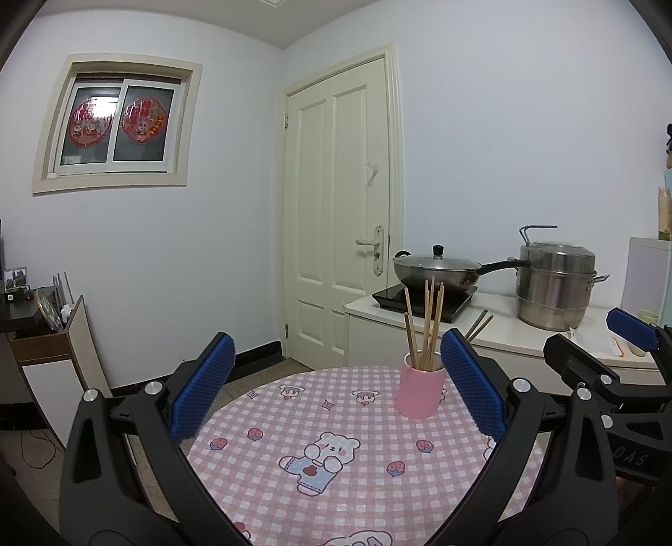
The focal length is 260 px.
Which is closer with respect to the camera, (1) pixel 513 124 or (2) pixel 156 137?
(1) pixel 513 124

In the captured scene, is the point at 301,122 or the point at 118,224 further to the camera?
the point at 301,122

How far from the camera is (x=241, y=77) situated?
56.40 inches

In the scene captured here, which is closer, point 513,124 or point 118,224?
point 513,124

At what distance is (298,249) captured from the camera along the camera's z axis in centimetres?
169.7

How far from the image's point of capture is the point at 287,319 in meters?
1.85

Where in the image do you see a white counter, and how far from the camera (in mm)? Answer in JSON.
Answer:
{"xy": [504, 336], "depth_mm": 551}

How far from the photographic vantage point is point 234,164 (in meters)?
1.53

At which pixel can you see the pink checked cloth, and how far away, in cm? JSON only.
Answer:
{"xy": [336, 453], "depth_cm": 31.2}

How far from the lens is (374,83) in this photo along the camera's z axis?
1184 millimetres

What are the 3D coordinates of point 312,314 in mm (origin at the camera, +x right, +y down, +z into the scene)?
(-167, 362, 1675)

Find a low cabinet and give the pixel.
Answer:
[45, 348]

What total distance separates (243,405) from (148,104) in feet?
5.66

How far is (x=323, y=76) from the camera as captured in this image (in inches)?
54.64

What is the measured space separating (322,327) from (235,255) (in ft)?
2.41

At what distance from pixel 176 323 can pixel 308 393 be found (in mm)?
1276

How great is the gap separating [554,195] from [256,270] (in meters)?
1.77

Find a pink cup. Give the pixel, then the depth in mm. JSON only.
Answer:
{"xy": [420, 392], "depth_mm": 376}

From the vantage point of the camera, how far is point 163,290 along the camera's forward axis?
4.157 feet

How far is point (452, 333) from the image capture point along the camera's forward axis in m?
0.10

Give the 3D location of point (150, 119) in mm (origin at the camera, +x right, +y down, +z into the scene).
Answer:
(-1156, -855, 1112)
